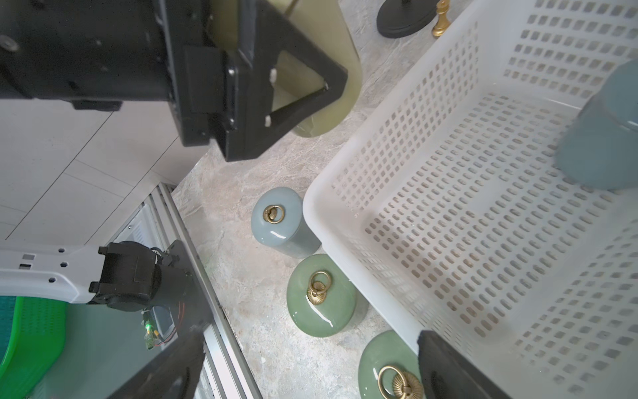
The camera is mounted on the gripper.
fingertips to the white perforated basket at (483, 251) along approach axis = 0.155 metres
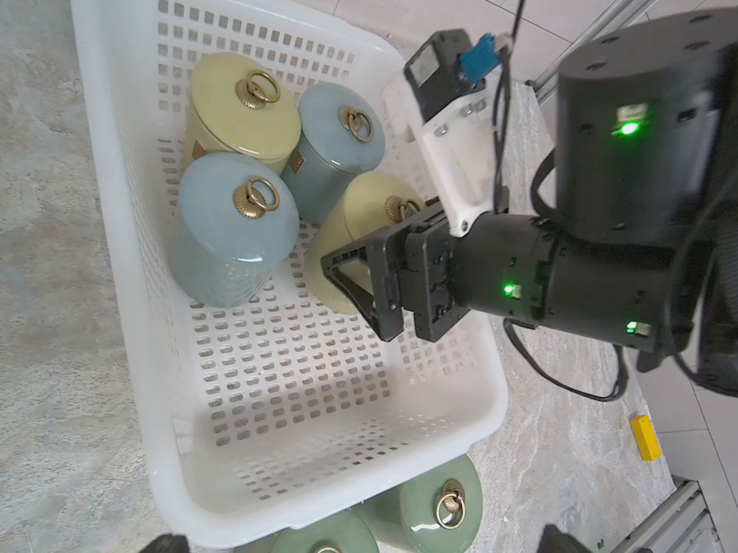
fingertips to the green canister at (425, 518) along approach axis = 0.120 metres
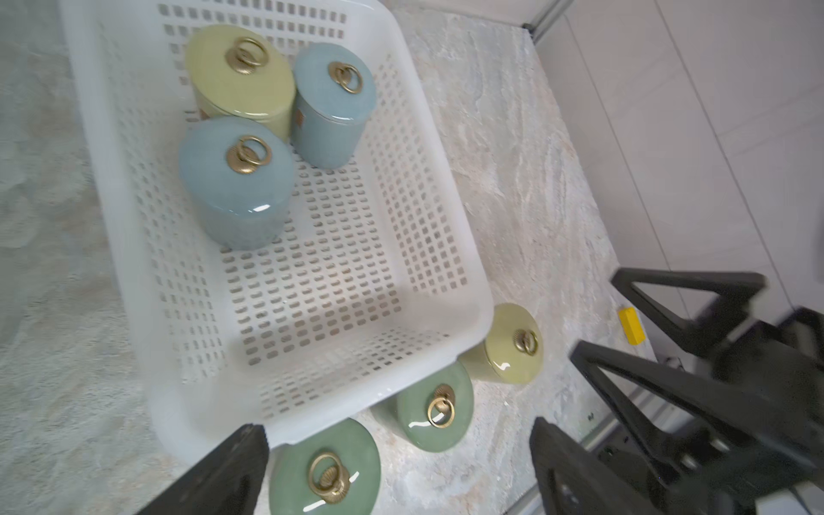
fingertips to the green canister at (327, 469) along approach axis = 0.054 metres
